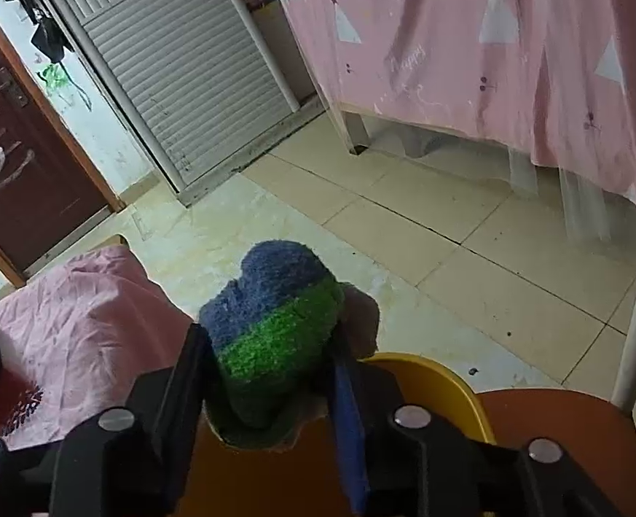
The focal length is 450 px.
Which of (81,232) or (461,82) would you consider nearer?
(461,82)

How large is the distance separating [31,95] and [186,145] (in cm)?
101.8

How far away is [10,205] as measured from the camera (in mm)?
2196

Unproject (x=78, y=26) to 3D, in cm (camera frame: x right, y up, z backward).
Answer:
(-100.9, 99.2, -152.9)

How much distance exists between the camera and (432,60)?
114.2 cm

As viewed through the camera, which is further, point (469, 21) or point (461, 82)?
point (461, 82)

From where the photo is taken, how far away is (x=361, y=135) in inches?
72.27

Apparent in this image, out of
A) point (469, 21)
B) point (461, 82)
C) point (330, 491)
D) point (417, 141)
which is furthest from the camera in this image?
point (417, 141)

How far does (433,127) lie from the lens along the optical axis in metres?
1.306

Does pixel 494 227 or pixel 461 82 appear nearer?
pixel 461 82

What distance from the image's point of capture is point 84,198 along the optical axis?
7.969 ft

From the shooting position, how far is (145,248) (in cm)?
202.3

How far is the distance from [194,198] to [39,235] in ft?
3.670

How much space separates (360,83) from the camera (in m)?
1.456

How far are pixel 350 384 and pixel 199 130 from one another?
6.962 feet

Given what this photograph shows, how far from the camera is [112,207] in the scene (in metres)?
2.518

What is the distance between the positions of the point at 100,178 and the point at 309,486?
2488 mm

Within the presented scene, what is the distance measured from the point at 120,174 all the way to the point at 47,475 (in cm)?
273.8

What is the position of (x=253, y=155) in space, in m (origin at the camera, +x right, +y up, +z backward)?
(-0.322, 0.522, -2.219)

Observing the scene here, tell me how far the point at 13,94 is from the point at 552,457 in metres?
2.741

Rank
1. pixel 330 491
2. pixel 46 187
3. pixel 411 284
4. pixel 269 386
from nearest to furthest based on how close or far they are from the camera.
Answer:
pixel 269 386, pixel 330 491, pixel 411 284, pixel 46 187

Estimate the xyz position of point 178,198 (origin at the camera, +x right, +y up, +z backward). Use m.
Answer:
(-0.697, 0.296, -2.148)

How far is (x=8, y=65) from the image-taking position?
73.87 inches
